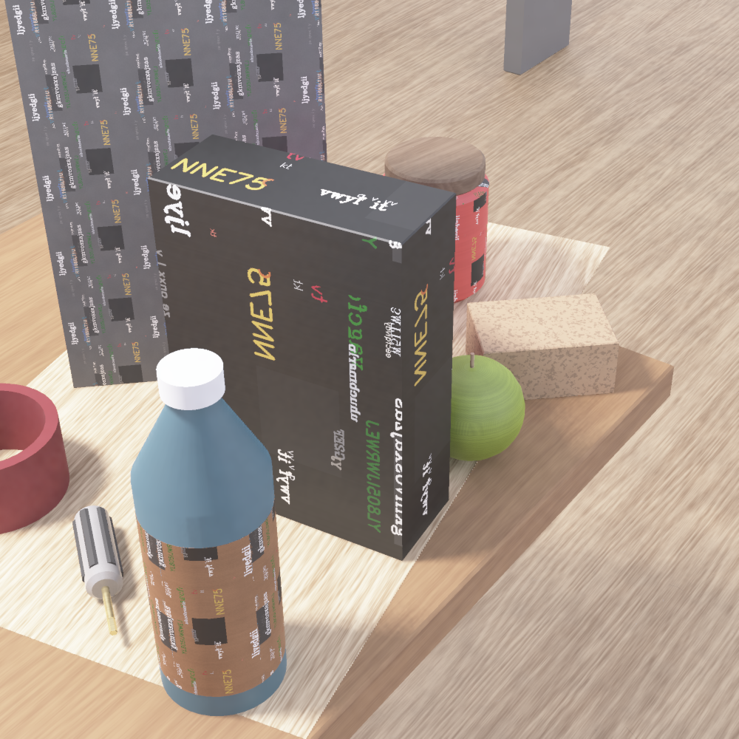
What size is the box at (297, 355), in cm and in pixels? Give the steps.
Actual size ≈ 22.2 cm
Edges: (293, 520), (302, 156)
Size in pixels = √((302 - 293)² + (520 - 156)²) = 364 px
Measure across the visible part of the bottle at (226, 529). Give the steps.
Actual size ≈ 6.6 cm
Edges: (139, 537), (276, 526)
Size in pixels = √((276 - 139)² + (537 - 526)²) = 137 px
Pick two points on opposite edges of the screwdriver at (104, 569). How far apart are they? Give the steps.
Actual size ≈ 2.3 cm
Edges: (81, 574), (121, 566)
Size in pixels = √((121 - 81)² + (574 - 566)²) = 41 px
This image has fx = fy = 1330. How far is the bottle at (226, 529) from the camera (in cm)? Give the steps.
Distance from the camera = focal length × actual size / size in pixels = 1330 × 6.6 / 137 = 64.1 cm
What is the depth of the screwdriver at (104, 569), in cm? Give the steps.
Distance from the camera = focal length × actual size / size in pixels = 1330 × 2.3 / 41 = 74.6 cm
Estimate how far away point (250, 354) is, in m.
0.752
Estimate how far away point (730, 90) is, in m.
3.002
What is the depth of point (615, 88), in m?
3.022
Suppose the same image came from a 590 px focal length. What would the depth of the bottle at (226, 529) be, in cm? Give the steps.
Distance from the camera = focal length × actual size / size in pixels = 590 × 6.6 / 137 = 28.4 cm
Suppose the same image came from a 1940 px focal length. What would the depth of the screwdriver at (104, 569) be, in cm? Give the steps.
Distance from the camera = focal length × actual size / size in pixels = 1940 × 2.3 / 41 = 108.8 cm
